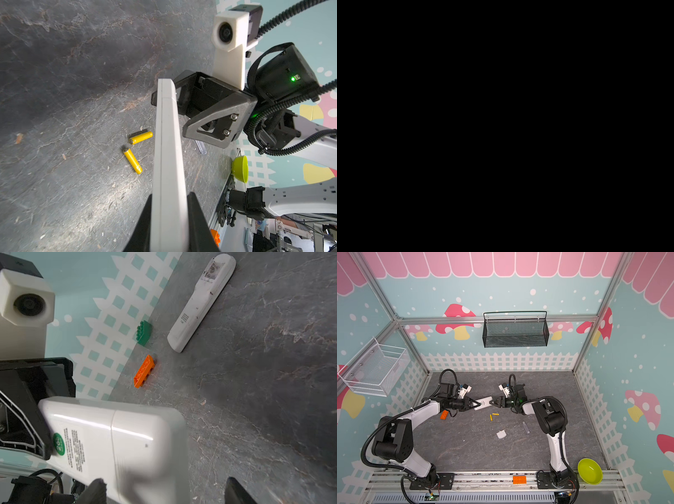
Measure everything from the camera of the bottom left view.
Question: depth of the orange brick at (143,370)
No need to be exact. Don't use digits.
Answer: thirty-nine centimetres

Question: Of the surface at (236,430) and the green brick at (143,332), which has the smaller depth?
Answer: the surface at (236,430)

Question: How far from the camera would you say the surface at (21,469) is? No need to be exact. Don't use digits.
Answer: sixty-eight centimetres

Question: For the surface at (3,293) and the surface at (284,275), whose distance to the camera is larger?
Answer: the surface at (284,275)

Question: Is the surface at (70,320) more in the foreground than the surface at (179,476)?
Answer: no

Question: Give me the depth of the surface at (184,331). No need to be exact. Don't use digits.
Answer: thirty centimetres

